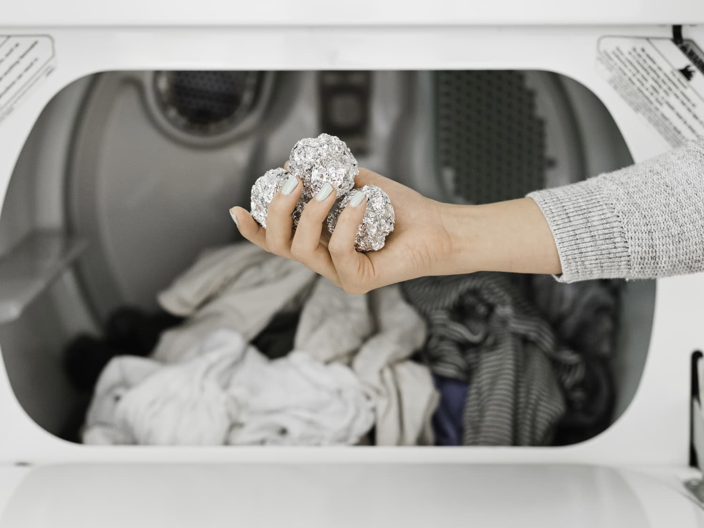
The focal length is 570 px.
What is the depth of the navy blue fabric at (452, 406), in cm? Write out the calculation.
Endpoints: (450, 378), (448, 445)
True size ≈ 11.2 cm
Apparent size = √((450 - 448)² + (445 - 378)²) = 67 px
Depth = focal length · true size / apparent size = 570 · 11.2 / 67 = 95.3 cm
